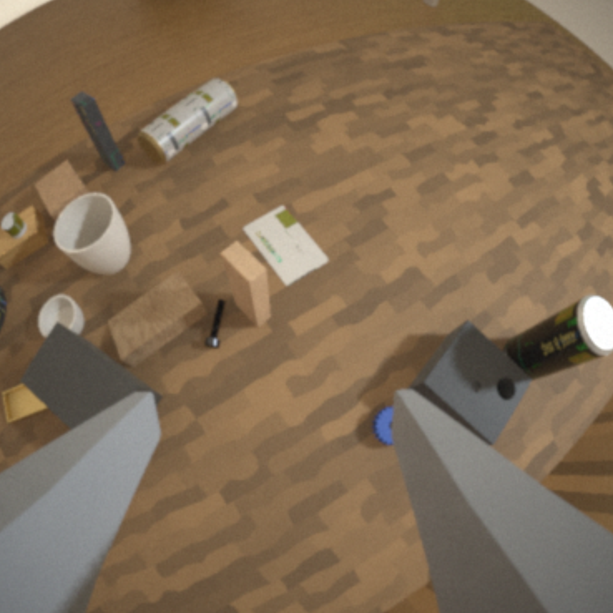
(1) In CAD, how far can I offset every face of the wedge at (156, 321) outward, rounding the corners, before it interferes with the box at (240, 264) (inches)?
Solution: about 1.2 in
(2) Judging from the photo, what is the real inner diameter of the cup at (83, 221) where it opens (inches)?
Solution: about 2.5 in
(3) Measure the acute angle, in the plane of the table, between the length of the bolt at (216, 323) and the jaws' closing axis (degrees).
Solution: about 80°
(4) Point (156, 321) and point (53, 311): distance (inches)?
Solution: about 5.3 in
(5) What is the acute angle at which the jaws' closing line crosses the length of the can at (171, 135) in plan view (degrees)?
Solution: about 51°
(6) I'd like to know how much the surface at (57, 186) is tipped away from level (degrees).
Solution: about 0°
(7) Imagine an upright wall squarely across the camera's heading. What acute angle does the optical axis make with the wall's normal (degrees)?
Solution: about 69°
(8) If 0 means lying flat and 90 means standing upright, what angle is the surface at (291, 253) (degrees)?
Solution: about 0°
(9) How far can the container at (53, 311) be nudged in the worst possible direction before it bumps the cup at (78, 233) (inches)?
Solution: about 1.4 in
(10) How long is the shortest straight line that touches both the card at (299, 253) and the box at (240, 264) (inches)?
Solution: about 1.4 in
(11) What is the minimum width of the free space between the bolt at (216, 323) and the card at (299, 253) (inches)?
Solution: about 2.4 in
